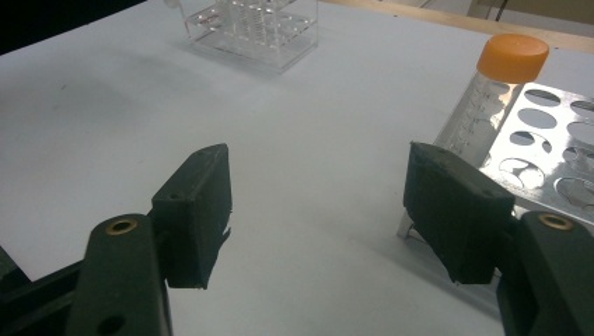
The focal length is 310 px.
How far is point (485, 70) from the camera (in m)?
0.12
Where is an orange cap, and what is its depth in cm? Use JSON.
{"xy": [514, 55], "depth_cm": 10.9}
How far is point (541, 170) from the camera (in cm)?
14.1
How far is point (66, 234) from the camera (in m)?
0.21
